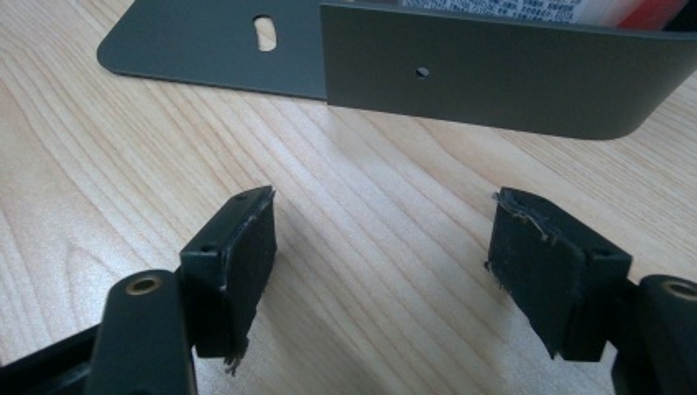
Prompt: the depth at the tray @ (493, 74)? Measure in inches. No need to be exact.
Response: about 4 inches

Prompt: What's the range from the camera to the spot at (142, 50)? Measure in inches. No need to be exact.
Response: about 6 inches

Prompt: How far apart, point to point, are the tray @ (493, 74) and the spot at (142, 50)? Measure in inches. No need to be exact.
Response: about 6 inches

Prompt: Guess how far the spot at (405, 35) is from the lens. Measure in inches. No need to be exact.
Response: about 4 inches

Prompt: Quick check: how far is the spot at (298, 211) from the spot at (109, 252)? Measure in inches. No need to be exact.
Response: about 2 inches

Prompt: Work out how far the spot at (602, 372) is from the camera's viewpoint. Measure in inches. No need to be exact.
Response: about 3 inches

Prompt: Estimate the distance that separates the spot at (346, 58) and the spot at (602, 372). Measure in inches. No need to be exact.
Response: about 4 inches

